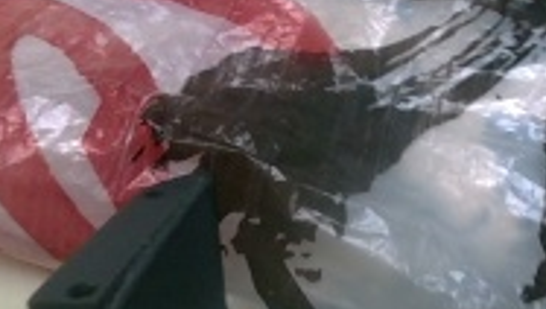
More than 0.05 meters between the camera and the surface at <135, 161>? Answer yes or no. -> Yes
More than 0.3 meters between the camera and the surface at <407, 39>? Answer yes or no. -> No
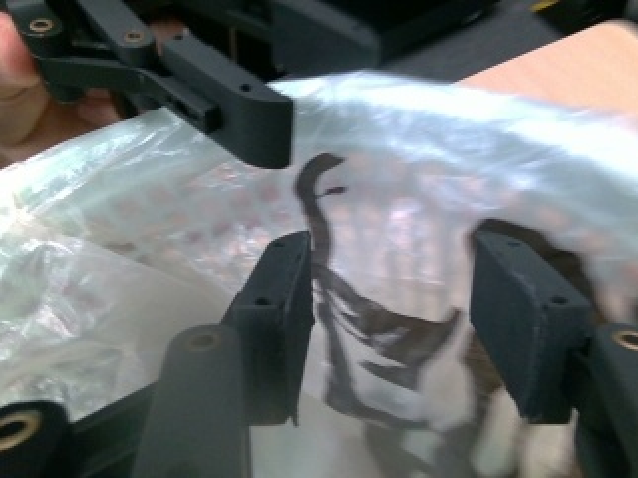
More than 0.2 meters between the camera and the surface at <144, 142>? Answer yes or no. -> No
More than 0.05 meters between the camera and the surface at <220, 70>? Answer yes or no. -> Yes
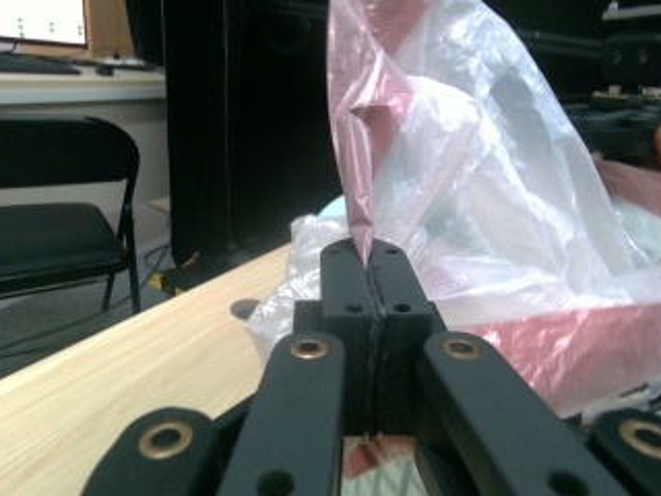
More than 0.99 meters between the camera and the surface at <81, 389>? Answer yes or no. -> No
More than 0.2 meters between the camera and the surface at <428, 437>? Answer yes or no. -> No
